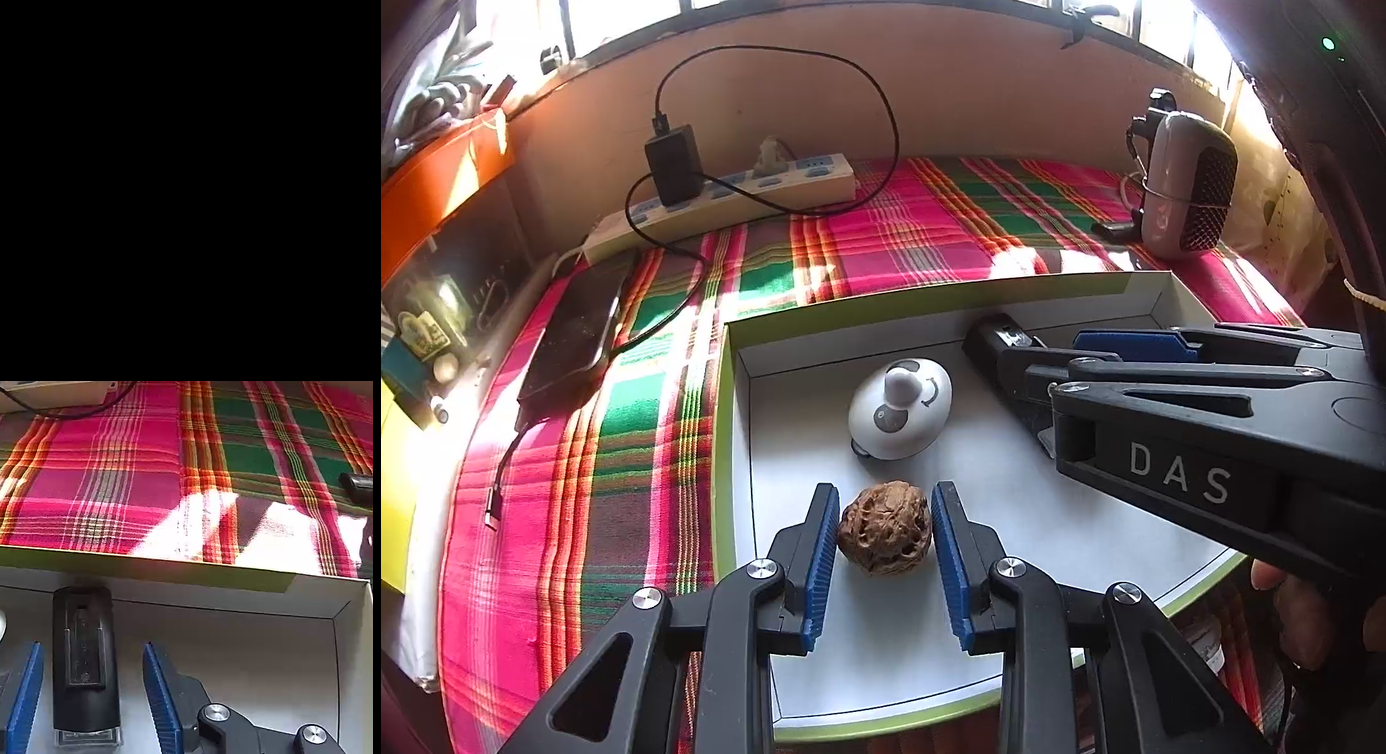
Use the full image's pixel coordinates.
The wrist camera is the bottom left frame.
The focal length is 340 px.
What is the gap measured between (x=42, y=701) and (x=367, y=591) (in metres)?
0.15

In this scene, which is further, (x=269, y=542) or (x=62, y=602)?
(x=269, y=542)

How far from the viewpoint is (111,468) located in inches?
8.38

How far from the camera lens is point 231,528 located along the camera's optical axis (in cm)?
18.8

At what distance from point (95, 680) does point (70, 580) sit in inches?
1.94

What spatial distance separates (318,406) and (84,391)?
231mm

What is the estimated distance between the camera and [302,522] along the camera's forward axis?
19.7cm

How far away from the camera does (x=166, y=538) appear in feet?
0.59

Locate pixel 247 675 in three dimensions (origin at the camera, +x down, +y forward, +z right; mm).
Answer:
(46, 140, 28)

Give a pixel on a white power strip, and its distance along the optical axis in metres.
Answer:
(5, 385), 0.243 metres

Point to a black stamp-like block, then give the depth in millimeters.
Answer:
[86,664], 115 millimeters

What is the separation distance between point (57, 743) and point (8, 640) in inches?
2.13

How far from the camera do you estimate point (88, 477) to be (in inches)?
8.12

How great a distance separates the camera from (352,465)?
246 mm

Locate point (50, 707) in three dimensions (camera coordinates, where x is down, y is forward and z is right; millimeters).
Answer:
(60, 123, -54)

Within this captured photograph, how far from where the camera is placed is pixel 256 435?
0.25m

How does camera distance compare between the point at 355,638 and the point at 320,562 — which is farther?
the point at 320,562

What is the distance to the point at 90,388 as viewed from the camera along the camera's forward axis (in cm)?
24.8

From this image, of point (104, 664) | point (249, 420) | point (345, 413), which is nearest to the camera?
point (104, 664)
